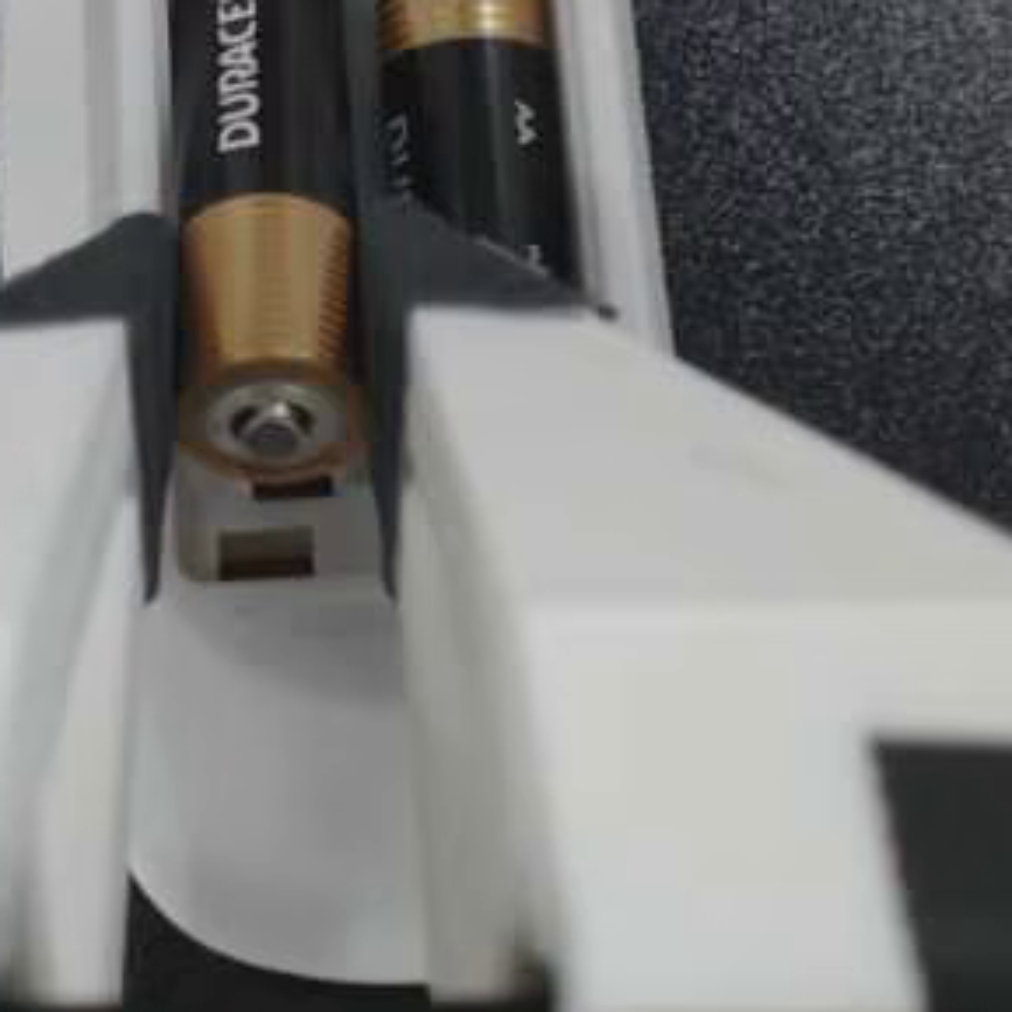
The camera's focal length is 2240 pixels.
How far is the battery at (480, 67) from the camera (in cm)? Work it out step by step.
Real span ≈ 1.3 cm
Endpoints: (382, 79), (552, 60)
Span in the image = √((552 − 382)² + (79 − 60)²) = 171 px
Depth = focal length × real span ÷ span in the image = 2240 × 1.3 ÷ 171 = 17.0 cm
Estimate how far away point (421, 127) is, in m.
0.174
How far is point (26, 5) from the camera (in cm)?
19.7
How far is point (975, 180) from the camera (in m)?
0.193
